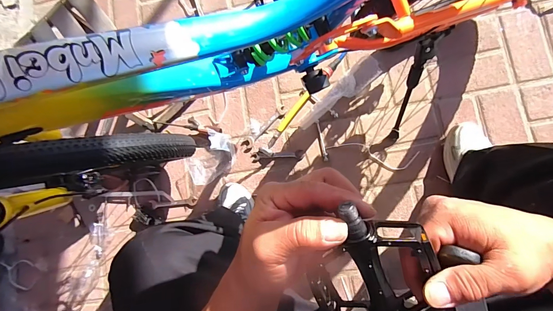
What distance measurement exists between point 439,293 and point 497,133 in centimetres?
69.0

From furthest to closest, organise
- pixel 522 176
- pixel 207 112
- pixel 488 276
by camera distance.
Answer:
pixel 207 112, pixel 522 176, pixel 488 276

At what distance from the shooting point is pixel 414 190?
30.15 inches

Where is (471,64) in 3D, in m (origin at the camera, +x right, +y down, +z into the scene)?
(0.500, -0.233, 0.774)

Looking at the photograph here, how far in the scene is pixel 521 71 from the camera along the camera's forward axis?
74.6 cm

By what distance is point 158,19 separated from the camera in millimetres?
922

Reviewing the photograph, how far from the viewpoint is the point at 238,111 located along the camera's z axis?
868 mm

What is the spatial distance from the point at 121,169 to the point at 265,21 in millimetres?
746

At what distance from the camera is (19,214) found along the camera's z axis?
0.42 metres

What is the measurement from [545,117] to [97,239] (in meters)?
1.25

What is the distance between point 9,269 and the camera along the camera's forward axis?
0.90m

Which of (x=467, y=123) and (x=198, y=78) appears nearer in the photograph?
(x=198, y=78)

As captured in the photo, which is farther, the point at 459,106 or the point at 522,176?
the point at 459,106

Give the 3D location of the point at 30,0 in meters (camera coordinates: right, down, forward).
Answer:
(-0.817, -0.517, 1.006)

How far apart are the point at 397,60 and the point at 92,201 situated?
3.162ft

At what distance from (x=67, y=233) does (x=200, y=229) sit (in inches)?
28.83

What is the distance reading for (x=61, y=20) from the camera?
67.8 cm

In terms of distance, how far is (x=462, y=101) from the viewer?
0.77 metres

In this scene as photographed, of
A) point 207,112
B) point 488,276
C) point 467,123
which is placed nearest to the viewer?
point 488,276

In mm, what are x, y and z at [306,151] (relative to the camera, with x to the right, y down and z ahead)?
(81, -11, 826)

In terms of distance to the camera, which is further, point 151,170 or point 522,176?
point 151,170

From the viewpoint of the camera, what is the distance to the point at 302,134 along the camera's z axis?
82.3 centimetres

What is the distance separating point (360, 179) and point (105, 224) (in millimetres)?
751
